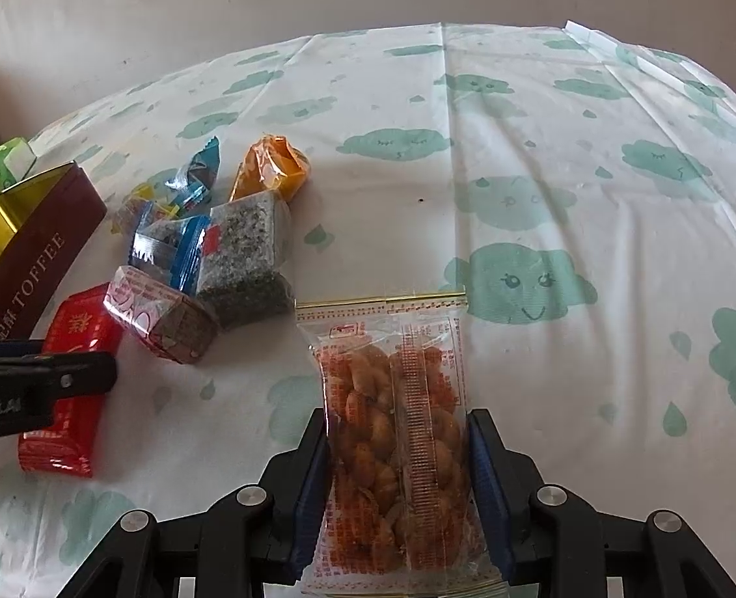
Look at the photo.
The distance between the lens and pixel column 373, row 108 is 282 millimeters.
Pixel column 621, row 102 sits 258 millimeters from the camera.
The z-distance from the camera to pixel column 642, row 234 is 166 millimeters.
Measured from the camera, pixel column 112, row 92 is 1223 millimeters away.
